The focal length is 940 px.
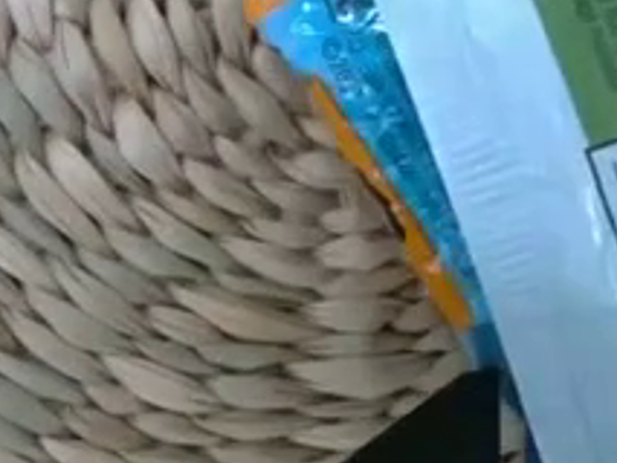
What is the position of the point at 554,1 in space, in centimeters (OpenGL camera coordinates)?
(2.4, 2.3, -9.0)

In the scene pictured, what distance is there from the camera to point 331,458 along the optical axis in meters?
0.128

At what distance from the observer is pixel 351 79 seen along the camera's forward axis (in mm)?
99

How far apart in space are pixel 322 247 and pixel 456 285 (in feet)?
0.082

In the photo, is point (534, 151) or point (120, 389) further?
point (120, 389)

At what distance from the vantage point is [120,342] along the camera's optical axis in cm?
12.7

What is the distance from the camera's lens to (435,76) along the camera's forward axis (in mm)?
91

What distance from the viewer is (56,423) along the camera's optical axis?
5.10 inches

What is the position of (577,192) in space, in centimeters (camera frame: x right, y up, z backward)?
(2.6, 0.4, -8.9)

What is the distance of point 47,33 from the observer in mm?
119

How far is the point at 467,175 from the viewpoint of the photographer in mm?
91

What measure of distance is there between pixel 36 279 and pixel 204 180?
0.024 meters

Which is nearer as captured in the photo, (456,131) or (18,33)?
(456,131)

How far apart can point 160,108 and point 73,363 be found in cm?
3.4

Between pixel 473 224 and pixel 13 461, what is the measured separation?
0.072m

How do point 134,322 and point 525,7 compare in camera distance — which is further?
point 134,322

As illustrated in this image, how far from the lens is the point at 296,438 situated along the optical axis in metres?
0.128

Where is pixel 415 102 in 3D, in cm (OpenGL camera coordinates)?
(1.1, 1.3, -9.2)

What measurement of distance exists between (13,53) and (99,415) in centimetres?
4.5

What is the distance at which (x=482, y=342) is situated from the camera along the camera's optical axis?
10.1 cm
